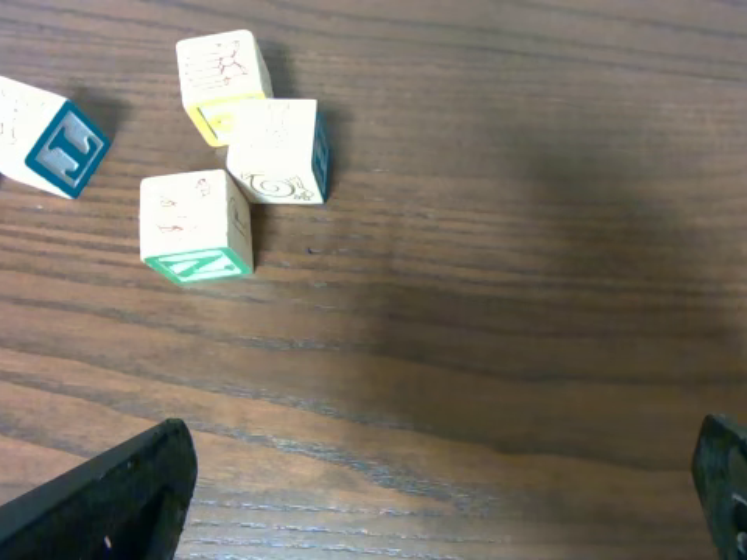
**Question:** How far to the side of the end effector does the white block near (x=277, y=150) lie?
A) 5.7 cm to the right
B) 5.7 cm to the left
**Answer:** B) 5.7 cm to the left

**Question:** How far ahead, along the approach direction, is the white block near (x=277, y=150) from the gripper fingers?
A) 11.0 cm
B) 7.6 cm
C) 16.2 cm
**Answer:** A) 11.0 cm

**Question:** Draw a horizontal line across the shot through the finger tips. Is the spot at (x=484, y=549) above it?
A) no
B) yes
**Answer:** A) no

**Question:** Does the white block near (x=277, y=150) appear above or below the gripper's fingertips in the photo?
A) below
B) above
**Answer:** B) above

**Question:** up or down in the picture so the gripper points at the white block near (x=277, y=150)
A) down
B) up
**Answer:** B) up

